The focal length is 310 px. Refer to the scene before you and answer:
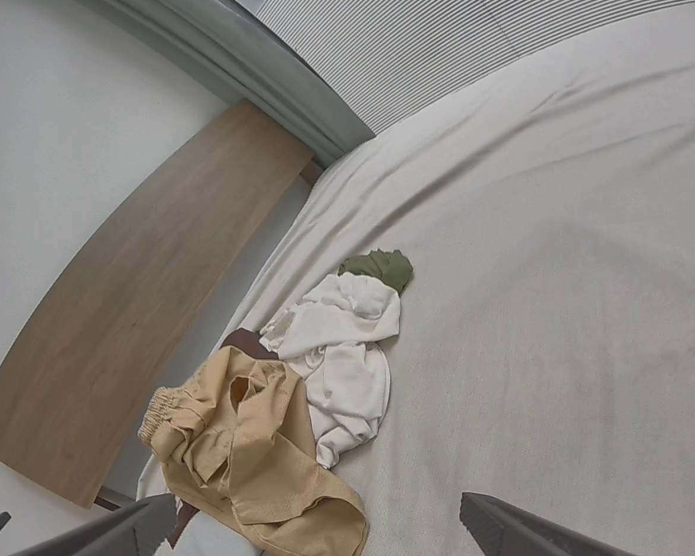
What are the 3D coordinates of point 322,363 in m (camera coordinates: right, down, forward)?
(-0.030, 0.101, 0.358)

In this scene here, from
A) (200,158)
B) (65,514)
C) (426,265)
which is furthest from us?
(200,158)

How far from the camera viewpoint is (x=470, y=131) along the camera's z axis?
0.606m

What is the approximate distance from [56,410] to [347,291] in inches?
31.31

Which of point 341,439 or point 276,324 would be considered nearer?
point 341,439

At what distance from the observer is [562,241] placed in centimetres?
28.3

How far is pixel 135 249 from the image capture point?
2.550 feet

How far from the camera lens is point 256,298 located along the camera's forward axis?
2.722ft

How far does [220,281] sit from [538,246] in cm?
90.2

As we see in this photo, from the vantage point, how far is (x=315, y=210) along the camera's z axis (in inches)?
39.50

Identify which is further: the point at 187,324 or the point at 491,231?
the point at 187,324

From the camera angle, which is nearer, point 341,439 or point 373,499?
point 373,499

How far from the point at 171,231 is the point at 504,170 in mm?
875

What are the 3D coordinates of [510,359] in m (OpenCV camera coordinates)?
(0.142, 0.064, 0.242)

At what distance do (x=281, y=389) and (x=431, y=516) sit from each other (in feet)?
0.663

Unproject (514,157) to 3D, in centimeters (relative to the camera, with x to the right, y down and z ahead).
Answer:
(24.9, -18.8, 43.3)

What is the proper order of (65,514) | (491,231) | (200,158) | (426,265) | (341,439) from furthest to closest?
(200,158), (65,514), (426,265), (491,231), (341,439)

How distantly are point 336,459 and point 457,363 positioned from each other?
0.158 meters

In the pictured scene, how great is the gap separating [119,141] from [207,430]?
1065mm

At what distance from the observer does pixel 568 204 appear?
0.306m

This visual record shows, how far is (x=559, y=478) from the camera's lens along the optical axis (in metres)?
0.153

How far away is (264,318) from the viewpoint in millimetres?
668

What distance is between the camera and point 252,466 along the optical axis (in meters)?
0.259
